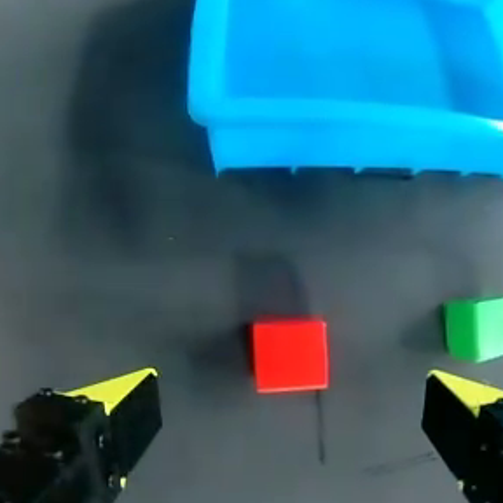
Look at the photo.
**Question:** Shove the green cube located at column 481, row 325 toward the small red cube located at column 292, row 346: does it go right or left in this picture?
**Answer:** left

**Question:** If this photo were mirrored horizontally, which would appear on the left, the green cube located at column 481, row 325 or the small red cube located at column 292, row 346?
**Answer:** the green cube

